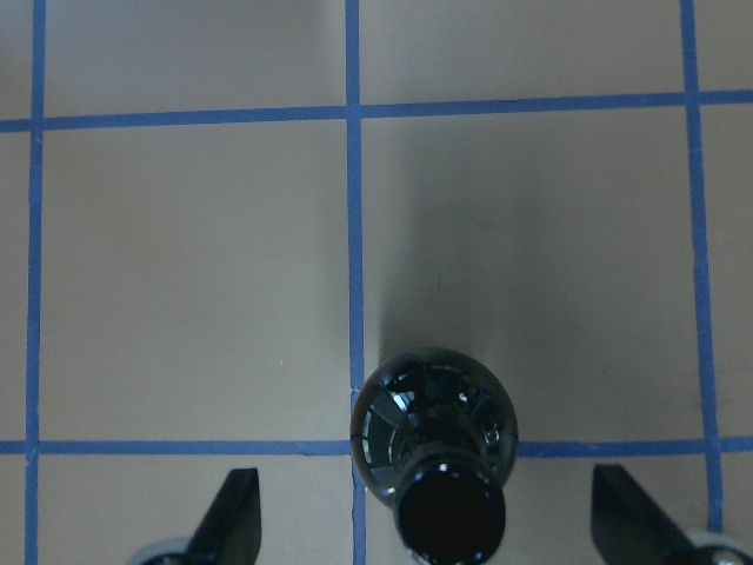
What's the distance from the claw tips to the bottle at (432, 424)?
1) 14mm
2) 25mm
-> 2
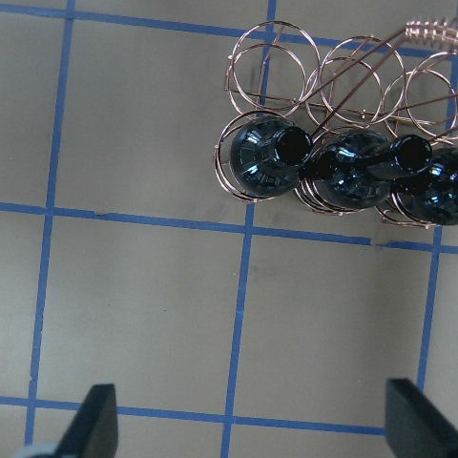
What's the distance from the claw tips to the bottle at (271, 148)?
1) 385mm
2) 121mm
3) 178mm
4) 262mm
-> 3
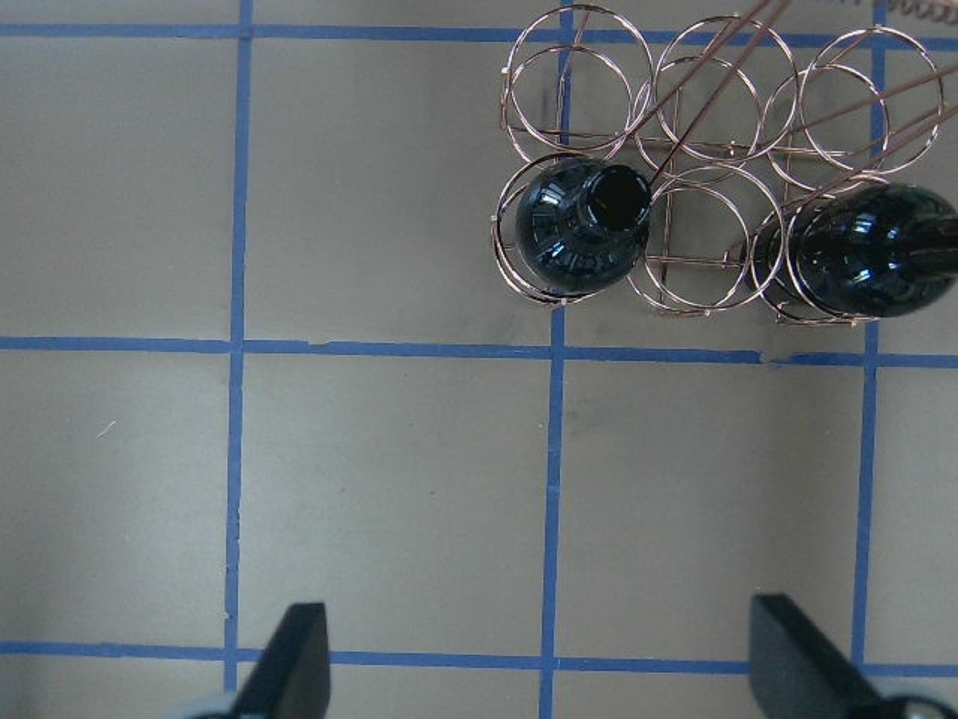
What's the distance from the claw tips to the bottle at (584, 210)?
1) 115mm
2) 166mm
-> 2
